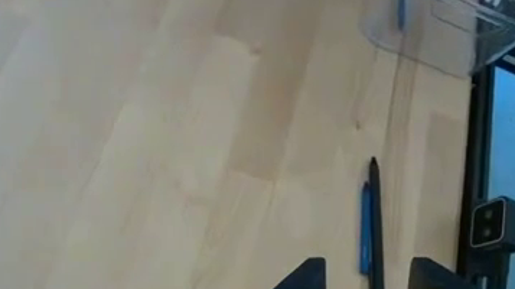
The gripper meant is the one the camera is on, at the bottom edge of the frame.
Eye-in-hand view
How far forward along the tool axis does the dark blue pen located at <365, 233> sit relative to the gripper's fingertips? around 296 millimetres
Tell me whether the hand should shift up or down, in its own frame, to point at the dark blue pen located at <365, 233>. down
